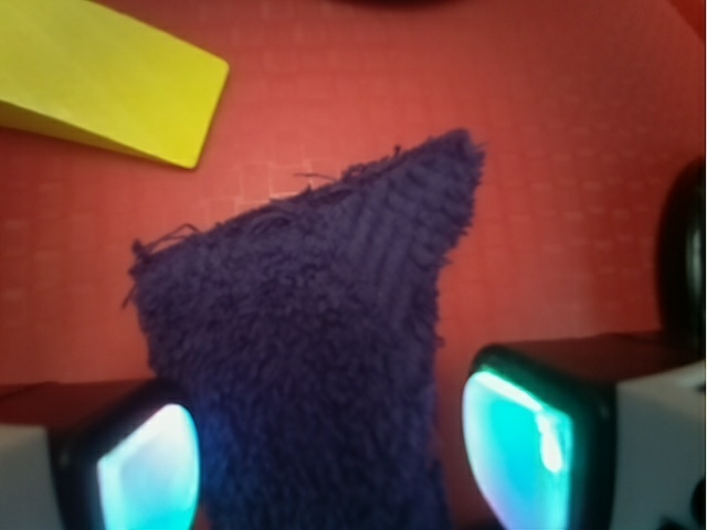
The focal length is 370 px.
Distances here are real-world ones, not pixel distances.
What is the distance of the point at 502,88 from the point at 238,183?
83 millimetres

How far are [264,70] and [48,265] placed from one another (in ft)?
0.244

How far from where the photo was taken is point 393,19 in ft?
0.343

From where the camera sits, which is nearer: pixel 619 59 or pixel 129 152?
pixel 129 152

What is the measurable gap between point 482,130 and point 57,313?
120 millimetres

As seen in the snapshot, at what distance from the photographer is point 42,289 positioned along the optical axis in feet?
0.270

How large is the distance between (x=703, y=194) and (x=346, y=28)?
0.372 ft

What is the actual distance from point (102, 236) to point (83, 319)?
0.020m

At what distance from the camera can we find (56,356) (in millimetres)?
81

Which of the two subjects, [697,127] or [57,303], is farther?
[697,127]

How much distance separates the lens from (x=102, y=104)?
0.081 meters

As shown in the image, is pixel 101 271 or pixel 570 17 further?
pixel 570 17

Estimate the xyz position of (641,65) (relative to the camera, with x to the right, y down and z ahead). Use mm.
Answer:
(108, -72, 115)

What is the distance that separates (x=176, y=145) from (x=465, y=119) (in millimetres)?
78

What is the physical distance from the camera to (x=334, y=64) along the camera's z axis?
10.0 centimetres

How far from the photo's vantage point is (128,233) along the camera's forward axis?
3.40 inches

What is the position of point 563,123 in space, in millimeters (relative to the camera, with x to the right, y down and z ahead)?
(70, -45, 107)

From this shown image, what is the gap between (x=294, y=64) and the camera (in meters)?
0.099

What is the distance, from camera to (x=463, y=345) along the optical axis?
93 millimetres

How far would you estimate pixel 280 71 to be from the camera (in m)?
0.098

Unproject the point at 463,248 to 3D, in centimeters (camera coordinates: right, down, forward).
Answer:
(3.4, -0.6, 9.6)
